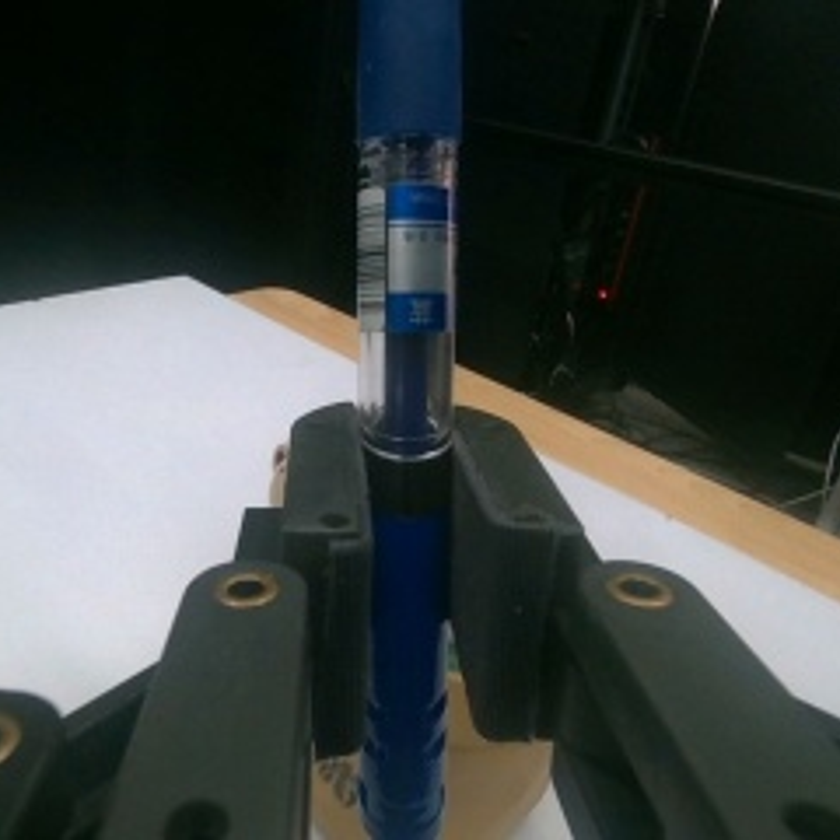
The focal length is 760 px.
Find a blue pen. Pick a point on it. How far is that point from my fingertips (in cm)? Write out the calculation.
Where the fingertips would meet: at (379, 464), depth ≈ 11.2 cm
Blue pen: at (397, 194), depth ≈ 8.7 cm
Ahead = object depth - fingertip depth = 8.7 - 11.2 = -2.5 cm
Right of the fingertips ≈ 0.0 cm
Down from the fingertips ≈ -3.2 cm
Straight-line distance = √(ahead² + right² + down²) = √((-2.5)² + 0.0² + (-3.2)²) = 4.1 cm
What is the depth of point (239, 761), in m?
0.048
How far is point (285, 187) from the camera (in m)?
1.420
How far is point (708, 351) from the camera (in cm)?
172.9
